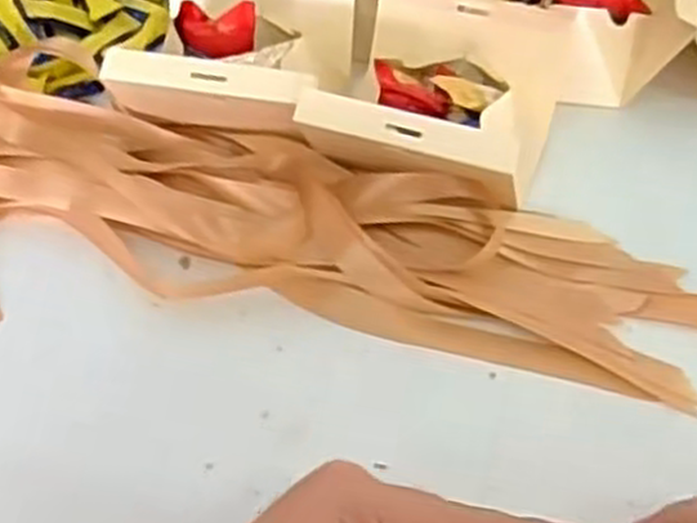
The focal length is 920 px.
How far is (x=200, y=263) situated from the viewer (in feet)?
1.748

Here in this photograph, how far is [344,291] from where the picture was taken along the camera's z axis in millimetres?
503

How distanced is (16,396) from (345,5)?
0.327 metres

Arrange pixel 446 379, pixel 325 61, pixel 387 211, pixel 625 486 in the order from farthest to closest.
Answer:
1. pixel 325 61
2. pixel 387 211
3. pixel 446 379
4. pixel 625 486

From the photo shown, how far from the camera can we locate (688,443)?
1.466 ft

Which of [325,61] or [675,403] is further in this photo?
[325,61]

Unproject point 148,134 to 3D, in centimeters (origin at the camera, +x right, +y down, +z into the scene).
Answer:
(-12.1, -7.6, 57.6)

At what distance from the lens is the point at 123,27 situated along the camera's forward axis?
2.220 feet

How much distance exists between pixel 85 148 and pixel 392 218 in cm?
18.6

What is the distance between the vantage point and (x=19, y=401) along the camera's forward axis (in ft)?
1.563

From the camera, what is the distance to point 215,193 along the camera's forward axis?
0.562 metres

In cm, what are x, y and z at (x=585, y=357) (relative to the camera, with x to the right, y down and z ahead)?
(12.6, 5.1, 48.2)

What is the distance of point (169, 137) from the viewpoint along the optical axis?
22.72 inches

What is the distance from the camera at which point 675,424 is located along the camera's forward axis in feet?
1.493

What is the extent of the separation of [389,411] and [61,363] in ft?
0.575

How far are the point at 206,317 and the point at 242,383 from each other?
4.8 centimetres

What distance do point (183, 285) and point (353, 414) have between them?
12.7 centimetres

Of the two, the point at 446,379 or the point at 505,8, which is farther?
the point at 505,8

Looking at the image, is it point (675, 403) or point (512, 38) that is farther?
point (512, 38)

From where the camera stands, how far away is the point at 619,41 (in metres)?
0.617

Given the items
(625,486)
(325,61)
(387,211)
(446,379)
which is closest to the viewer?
(625,486)

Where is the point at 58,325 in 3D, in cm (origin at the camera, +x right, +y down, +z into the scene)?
(-15.7, 3.6, 50.7)

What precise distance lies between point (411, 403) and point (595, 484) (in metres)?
0.100
